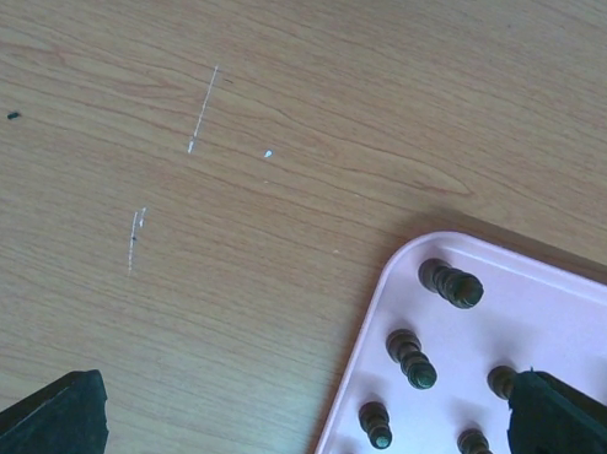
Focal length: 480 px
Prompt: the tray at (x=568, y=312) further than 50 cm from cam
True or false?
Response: False.

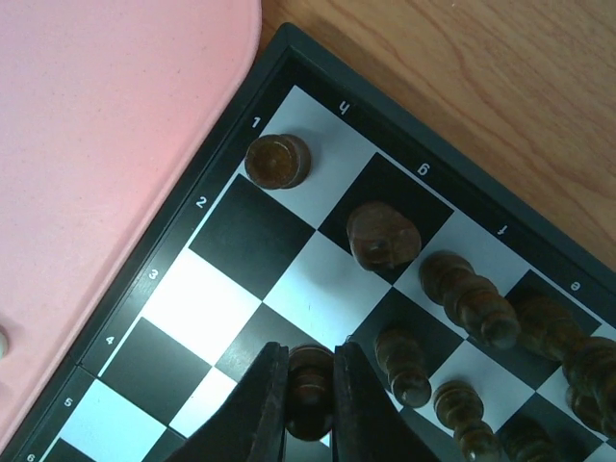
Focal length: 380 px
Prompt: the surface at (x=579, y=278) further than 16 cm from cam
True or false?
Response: False.

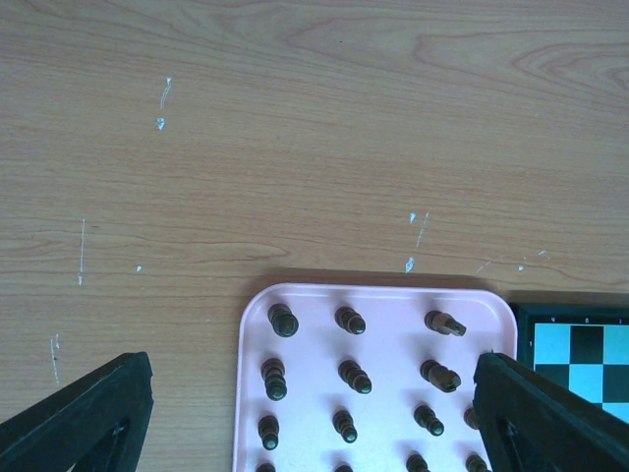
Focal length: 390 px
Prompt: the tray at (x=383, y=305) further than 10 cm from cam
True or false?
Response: True.

